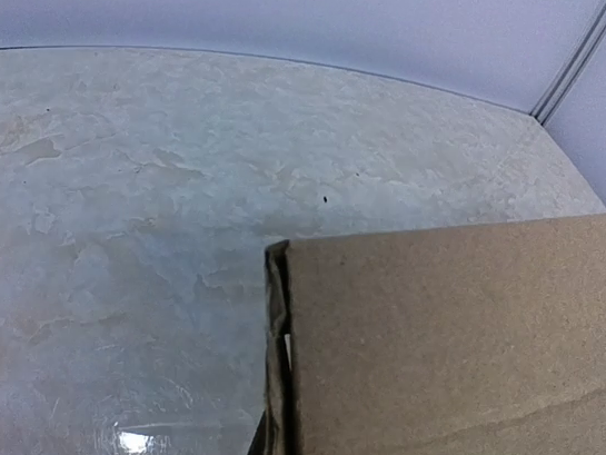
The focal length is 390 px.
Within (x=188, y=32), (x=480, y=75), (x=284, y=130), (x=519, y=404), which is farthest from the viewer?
(x=480, y=75)

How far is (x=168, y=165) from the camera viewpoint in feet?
0.975

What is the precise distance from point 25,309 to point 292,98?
0.333 m

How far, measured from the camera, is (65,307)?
20.0cm

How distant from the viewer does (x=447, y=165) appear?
0.424 m

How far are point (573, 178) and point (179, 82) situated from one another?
605 mm

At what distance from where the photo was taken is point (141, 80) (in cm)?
36.2

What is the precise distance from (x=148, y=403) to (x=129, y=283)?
0.251ft

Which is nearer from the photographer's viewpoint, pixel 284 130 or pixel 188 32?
pixel 284 130

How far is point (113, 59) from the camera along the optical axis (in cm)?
37.5

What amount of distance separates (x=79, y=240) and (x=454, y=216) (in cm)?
32.4

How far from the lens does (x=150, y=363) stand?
0.649 feet

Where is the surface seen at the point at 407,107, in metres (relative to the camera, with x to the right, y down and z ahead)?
(0.137, -0.156, 0.485)

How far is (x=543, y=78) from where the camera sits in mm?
640

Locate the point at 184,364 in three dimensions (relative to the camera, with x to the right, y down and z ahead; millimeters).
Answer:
(-66, 77, 204)

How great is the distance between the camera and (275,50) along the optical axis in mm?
499

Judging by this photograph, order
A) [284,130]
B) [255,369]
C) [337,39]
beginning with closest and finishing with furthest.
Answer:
[255,369]
[284,130]
[337,39]

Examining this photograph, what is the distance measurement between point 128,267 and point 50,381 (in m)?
0.088

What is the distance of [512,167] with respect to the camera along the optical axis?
478mm

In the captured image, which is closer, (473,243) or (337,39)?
(473,243)

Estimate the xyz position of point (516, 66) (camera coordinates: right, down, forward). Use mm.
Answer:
(393, -292, 605)

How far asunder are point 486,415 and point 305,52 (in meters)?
0.540

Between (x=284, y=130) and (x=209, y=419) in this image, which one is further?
(x=284, y=130)
